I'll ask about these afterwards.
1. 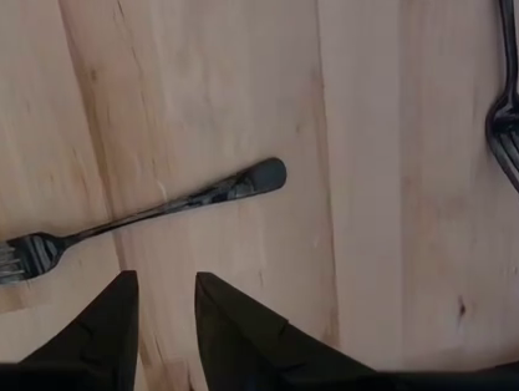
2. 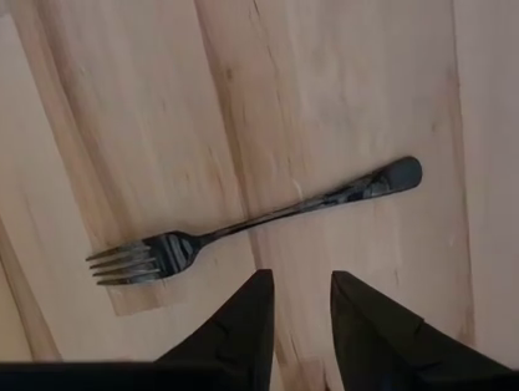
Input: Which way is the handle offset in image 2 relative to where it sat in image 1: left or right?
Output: right
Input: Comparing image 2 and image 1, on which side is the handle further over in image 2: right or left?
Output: right
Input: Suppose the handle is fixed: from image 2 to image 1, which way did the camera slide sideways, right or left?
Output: right
